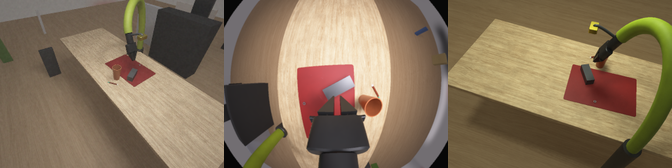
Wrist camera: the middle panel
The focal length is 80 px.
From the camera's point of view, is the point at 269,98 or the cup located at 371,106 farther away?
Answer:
point at 269,98
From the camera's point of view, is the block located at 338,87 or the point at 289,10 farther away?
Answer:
point at 289,10
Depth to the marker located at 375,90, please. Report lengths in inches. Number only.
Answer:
13.2
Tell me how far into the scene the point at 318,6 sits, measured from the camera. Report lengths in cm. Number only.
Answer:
31.8
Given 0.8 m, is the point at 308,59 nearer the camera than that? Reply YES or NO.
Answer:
YES
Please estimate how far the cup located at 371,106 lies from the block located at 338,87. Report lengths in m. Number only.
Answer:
0.160
